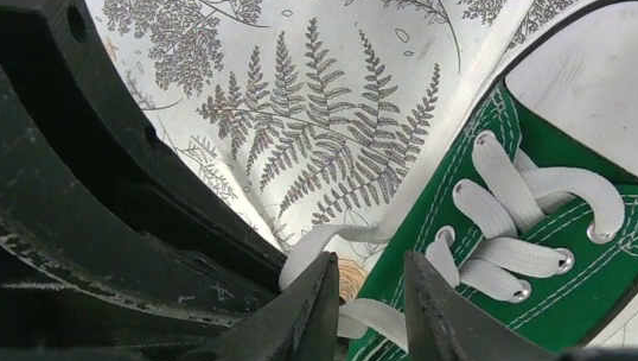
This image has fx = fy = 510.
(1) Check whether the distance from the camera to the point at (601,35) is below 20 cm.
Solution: Yes
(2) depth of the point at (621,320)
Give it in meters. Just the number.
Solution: 0.174
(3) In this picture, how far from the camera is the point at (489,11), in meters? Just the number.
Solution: 0.215
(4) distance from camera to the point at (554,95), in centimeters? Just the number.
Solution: 16.1
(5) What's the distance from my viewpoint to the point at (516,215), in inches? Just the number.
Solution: 6.4
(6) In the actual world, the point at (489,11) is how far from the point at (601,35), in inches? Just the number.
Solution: 2.7
